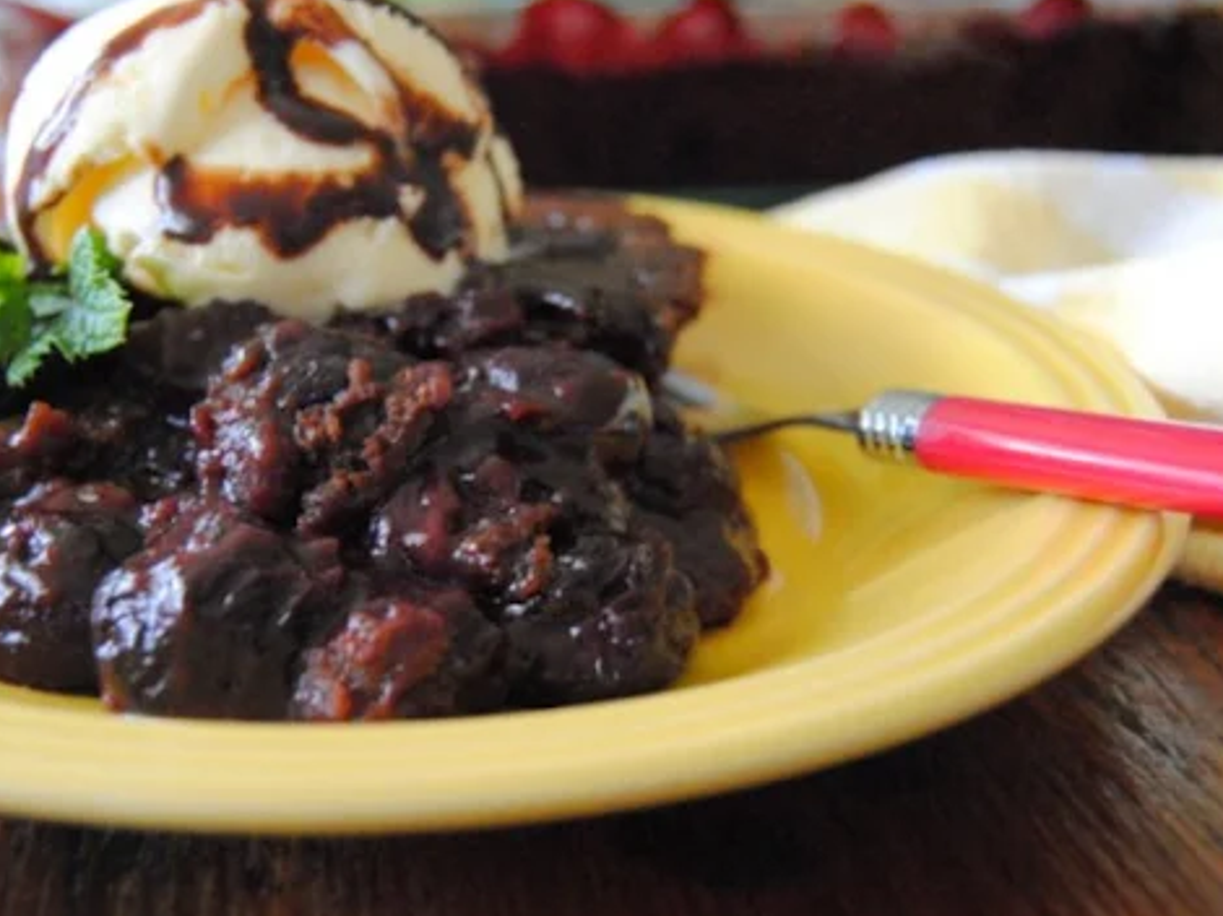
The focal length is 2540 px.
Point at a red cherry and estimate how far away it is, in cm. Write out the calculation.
Pixel: (571, 35)
Edge pixels: (516, 35), (636, 37)
Span in the image = sqrt((636 - 516)**2 + (37 - 35)**2) = 120 px
Physical span ~ 2.3 cm
Distance = focal length * physical span / span in the image = 2540 * 2.3 / 120 = 48.7 cm
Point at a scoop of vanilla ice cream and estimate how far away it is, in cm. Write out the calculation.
Pixel: (261, 147)
Edge pixels: (11, 121), (516, 173)
Span in the image = sqrt((516 - 11)**2 + (173 - 121)**2) = 508 px
Physical span ~ 6.6 cm
Distance = focal length * physical span / span in the image = 2540 * 6.6 / 508 = 33.0 cm
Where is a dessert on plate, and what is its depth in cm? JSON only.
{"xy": [279, 386], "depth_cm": 29.6}
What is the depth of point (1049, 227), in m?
0.414
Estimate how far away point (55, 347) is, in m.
0.310
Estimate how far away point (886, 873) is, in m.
0.263
